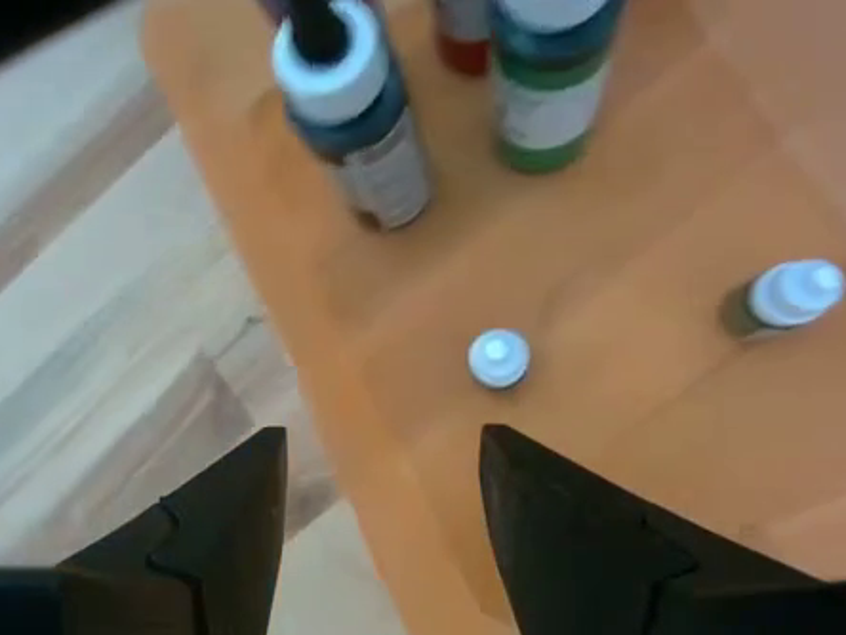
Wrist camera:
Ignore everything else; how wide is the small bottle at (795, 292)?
To grasp the small bottle at (795, 292), the gripper must open about 19 millimetres.
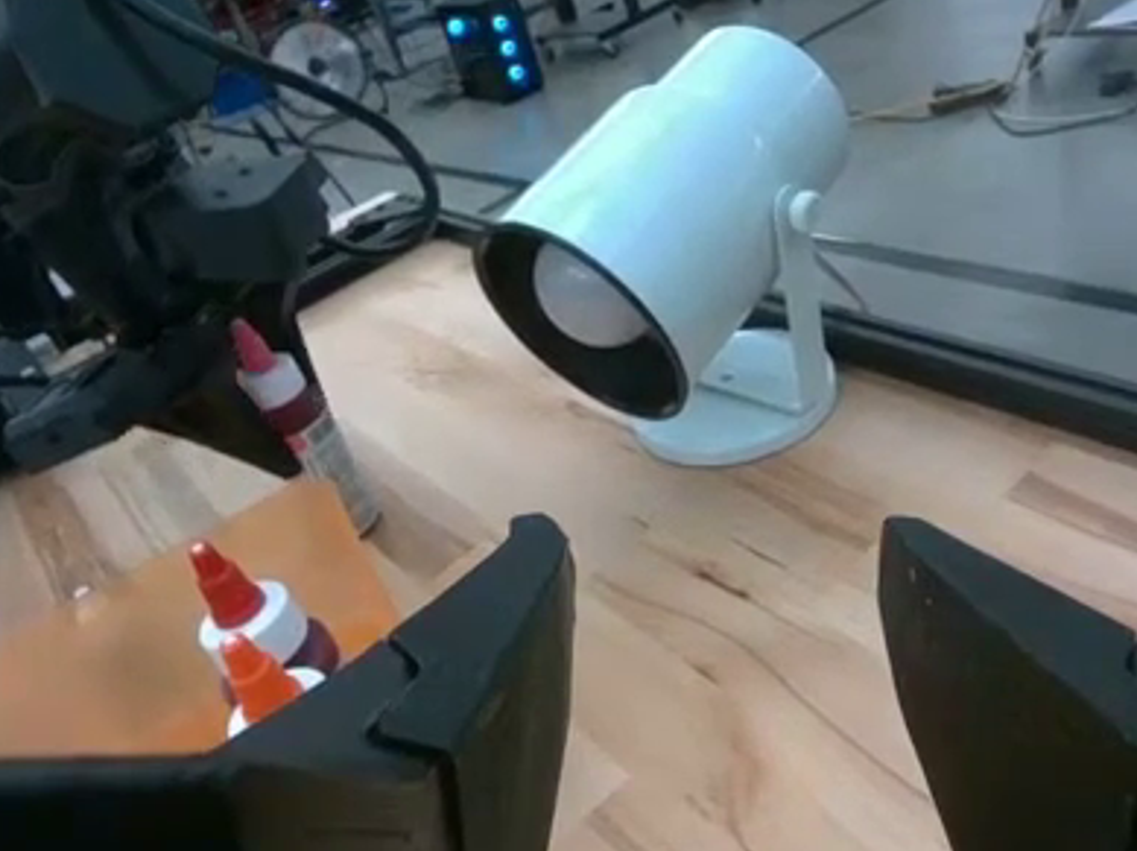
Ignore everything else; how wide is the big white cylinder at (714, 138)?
To grasp the big white cylinder at (714, 138), the gripper must open about 98 millimetres.
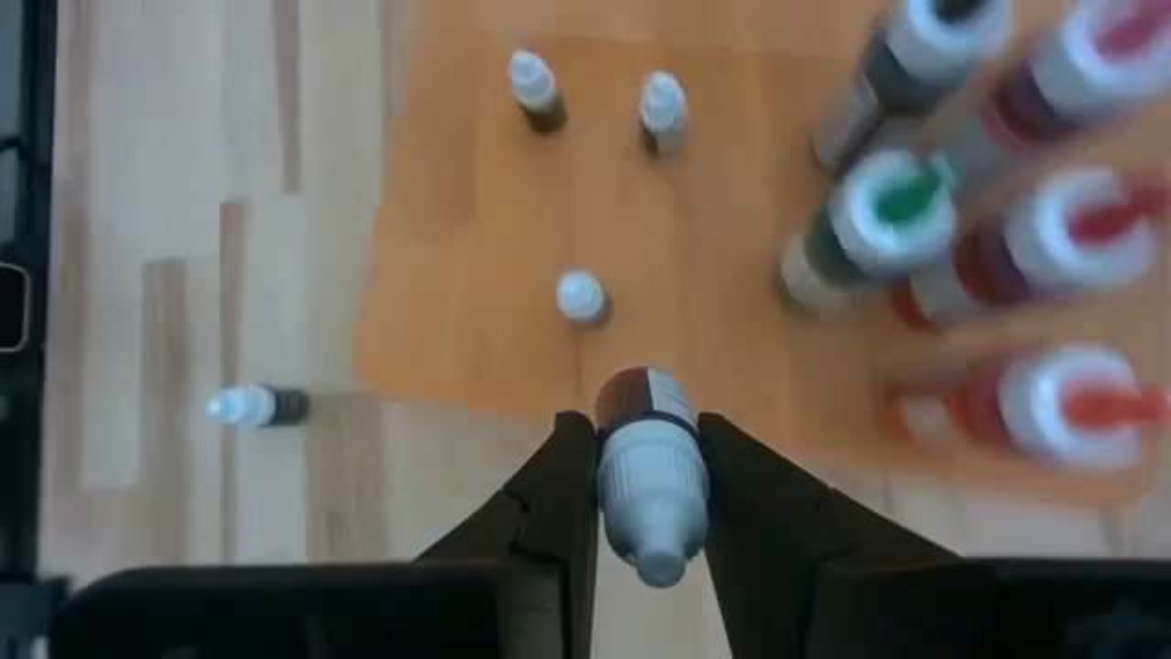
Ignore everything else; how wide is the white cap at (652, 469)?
To grasp the white cap at (652, 469), the gripper must open about 14 millimetres.
